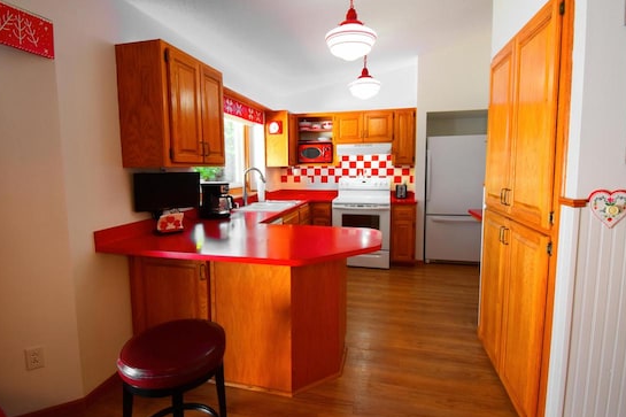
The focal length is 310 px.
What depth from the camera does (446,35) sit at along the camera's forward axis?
324 cm

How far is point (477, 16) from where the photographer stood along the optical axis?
114 inches

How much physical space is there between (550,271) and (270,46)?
2.67 m

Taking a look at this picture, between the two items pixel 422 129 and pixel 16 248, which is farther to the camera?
pixel 422 129

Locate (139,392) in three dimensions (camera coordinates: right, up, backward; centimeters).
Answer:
(-59, -63, -106)

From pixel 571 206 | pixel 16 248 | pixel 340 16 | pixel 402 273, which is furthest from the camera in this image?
pixel 402 273

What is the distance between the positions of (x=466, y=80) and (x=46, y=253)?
427cm

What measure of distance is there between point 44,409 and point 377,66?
4383mm

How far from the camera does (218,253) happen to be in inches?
60.2

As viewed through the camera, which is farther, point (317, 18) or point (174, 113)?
point (317, 18)

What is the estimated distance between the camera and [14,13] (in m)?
1.25

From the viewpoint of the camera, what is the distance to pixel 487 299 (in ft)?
6.93

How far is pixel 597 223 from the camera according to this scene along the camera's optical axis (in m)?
1.15

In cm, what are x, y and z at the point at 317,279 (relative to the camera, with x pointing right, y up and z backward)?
(2, -40, -176)

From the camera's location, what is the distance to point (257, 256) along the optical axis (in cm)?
146

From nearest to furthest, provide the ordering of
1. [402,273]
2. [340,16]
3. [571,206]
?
1. [571,206]
2. [340,16]
3. [402,273]

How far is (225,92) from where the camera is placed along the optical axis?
285 cm

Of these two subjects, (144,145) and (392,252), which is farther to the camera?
(392,252)

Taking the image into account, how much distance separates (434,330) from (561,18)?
6.91 feet

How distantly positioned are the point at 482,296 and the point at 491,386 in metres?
0.59

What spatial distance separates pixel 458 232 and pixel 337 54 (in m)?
3.05

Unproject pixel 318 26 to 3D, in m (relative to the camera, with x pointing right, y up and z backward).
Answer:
(0.05, 1.49, -2.47)

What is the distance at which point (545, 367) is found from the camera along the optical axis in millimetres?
1363
